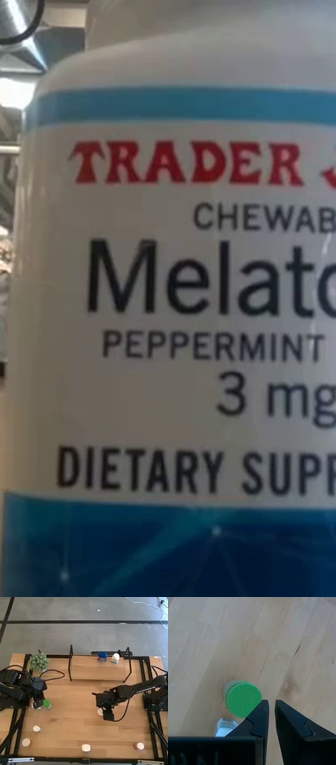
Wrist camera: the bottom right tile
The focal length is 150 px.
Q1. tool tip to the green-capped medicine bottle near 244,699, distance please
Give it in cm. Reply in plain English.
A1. Close to 8.3 cm.

